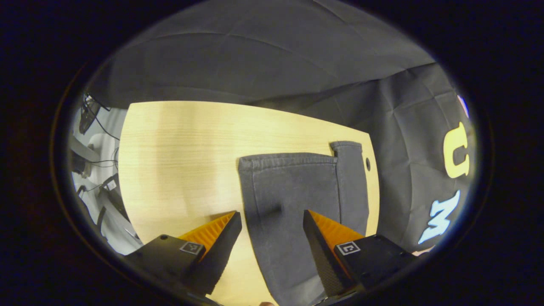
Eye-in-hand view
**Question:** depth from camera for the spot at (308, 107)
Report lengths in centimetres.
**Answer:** It's 121.4 centimetres away.

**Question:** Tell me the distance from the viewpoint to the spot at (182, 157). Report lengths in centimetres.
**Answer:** I'd say 16.2 centimetres.

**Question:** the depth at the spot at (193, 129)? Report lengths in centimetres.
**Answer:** Somewhere near 17.9 centimetres.

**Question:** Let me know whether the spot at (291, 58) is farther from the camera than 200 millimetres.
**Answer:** yes

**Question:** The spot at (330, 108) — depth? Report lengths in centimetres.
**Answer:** 110.1 centimetres.

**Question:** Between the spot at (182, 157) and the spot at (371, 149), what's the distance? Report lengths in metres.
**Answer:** Looks like 0.750 metres.

